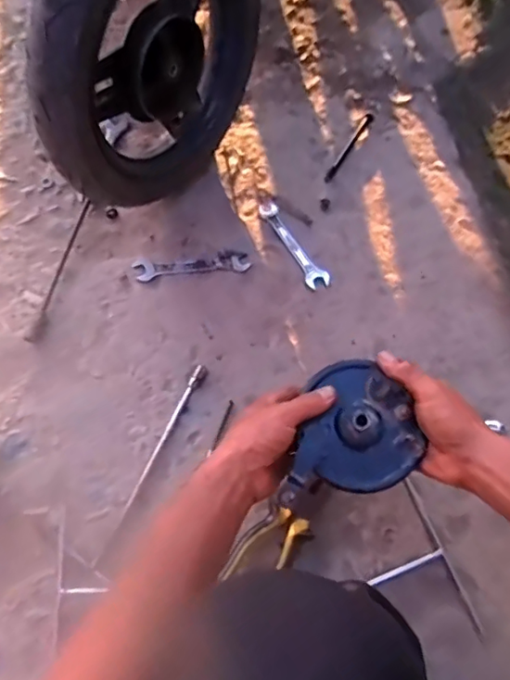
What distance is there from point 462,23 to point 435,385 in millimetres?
779

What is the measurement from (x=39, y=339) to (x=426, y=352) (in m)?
0.509

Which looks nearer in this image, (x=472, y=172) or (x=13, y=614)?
(x=13, y=614)

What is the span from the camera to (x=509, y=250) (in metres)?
0.761

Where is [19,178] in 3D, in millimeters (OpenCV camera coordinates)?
(-358, -245, 811)

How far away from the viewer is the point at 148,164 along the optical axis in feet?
2.442

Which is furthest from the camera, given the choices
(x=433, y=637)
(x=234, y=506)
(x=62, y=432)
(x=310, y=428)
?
(x=62, y=432)

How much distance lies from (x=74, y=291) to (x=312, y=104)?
1.589 ft

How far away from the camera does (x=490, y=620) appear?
0.597 m

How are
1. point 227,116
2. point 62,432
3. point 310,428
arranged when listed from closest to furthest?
1. point 310,428
2. point 62,432
3. point 227,116

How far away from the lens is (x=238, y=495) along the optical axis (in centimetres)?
46.0

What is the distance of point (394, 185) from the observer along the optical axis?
80.7 cm

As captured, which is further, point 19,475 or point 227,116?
point 227,116

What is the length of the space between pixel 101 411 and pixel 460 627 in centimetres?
48.6

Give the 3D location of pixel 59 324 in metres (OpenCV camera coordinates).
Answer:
(-0.261, -0.020, 0.716)

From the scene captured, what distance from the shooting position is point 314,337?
0.717m

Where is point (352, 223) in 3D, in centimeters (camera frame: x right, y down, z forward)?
(14.2, -16.9, 77.8)

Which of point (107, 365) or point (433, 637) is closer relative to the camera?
point (433, 637)

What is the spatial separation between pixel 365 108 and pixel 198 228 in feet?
1.146

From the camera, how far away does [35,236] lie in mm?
770

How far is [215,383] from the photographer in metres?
0.689

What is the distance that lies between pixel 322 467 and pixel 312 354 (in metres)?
0.223

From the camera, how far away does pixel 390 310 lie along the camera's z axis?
2.382ft
